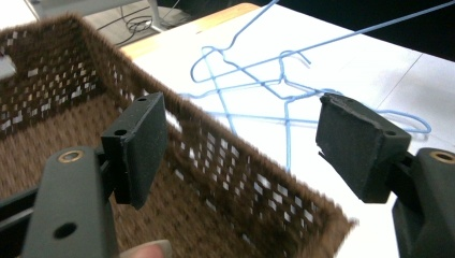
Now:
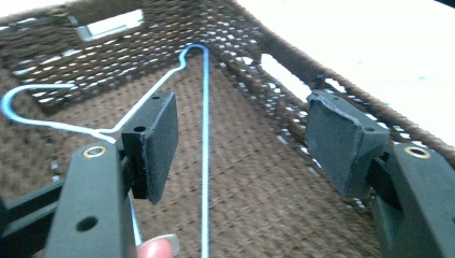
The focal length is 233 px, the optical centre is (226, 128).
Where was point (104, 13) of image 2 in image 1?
out of view
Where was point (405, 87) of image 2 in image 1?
[302, 102]
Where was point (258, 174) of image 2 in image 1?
[147, 217]
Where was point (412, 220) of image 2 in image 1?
on the gripper
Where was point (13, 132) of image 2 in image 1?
out of view
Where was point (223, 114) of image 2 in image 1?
hidden
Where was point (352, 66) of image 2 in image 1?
[254, 88]
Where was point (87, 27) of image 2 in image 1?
out of view
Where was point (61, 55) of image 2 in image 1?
out of view
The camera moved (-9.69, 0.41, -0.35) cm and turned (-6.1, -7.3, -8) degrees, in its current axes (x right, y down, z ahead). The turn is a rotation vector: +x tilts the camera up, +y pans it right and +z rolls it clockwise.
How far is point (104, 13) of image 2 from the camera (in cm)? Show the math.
Match in image 1: out of view, so can't triangulate
Depth by eye: about 27.3 cm
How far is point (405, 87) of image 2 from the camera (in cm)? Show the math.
Match in image 1: (302, 102)
Lens distortion: small
Corrected for the turn = (302, 102) rotated by (6.1, 7.3, 8) degrees = (343, 88)
Shift in x = 343 - 405 = -62 px
Pixels from centre = 343 - 226 = 117 px
Depth = (focal length * move right - pixels from centre * move ahead) / shift = (233 * (-9.69) - 117 * (-0.35)) / (-62) = (-2257.77 - (-40.95)) / (-62) = -2216.82 / (-62) = 35.8 cm
